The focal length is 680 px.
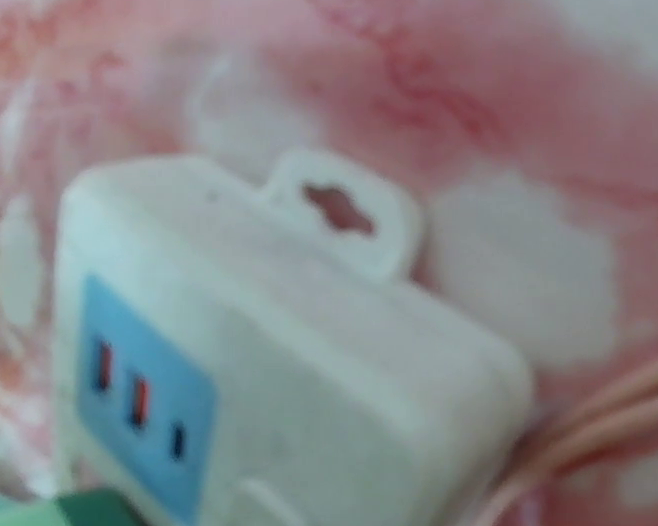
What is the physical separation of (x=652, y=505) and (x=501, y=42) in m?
0.068

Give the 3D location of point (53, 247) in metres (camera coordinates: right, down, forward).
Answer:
(-0.076, -0.005, 0.172)

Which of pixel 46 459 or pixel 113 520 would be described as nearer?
pixel 113 520

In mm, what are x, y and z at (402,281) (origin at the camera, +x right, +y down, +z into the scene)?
(11, 3, 99)

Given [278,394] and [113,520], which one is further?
[113,520]

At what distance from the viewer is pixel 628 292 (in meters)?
0.081

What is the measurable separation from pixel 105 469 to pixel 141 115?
0.072 meters

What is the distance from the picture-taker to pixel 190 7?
12.1 cm

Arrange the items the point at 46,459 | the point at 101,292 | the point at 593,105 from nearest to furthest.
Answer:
the point at 593,105 → the point at 101,292 → the point at 46,459

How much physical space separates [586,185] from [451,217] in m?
0.021

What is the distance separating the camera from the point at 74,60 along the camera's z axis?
15.0cm

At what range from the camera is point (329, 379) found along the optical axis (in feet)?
0.250

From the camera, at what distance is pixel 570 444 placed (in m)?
0.088

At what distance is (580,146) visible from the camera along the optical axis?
0.265ft

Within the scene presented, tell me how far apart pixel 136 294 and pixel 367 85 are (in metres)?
0.047

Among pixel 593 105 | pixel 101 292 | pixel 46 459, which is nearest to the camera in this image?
pixel 593 105

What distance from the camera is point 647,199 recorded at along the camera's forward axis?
0.251 feet

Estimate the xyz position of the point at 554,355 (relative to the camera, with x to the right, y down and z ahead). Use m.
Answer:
(0.031, 0.013, 0.089)

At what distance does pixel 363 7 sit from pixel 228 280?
46 millimetres

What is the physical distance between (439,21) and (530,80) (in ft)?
0.053

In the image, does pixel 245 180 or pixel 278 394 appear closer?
pixel 278 394

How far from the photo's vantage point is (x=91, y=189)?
0.101 meters

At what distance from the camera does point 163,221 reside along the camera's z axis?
9.4 centimetres
